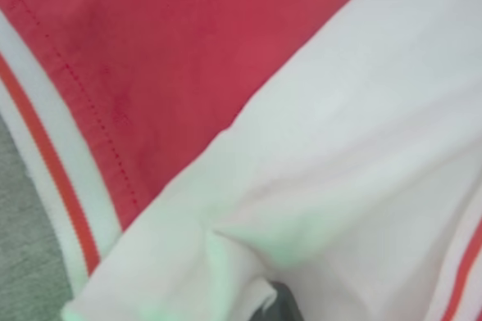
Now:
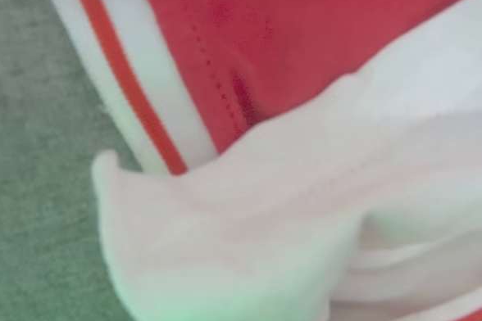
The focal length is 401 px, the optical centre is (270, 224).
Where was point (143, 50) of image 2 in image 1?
[59, 121]
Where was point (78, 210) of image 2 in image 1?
[23, 251]
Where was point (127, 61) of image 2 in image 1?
[49, 131]
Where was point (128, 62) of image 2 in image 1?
[49, 131]
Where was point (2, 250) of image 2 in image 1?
out of view
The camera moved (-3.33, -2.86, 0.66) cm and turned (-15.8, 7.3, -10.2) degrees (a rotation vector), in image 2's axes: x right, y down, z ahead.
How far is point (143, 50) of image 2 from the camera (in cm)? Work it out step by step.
Same point in image 1: (59, 121)
Lens distortion: small
Corrected for the turn = (59, 121) rotated by (15.8, -7.3, 10.2) degrees = (-10, -77)
Disparity in x = -10 - 143 = -153 px
Pixels from centre = -10 - 270 = -280 px
Depth = (focal length * move right - pixels from centre * move ahead) / disparity = (401 * (-3.33) - (-280) * 0.66) / (-153) = (-1335.33 - (-184.8)) / (-153) = -1150.53 / (-153) = 7.5 cm
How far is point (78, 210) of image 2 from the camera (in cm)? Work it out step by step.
Same point in image 1: (23, 251)
Lens distortion: small
Corrected for the turn = (23, 251) rotated by (15.8, -7.3, 10.2) degrees = (-56, 81)
Disparity in x = -56 - 78 = -134 px
Pixels from centre = -56 - 270 = -326 px
Depth = (focal length * move right - pixels from centre * move ahead) / disparity = (401 * (-3.33) - (-326) * 0.66) / (-134) = (-1335.33 - (-215.16)) / (-134) = -1120.17 / (-134) = 8.4 cm
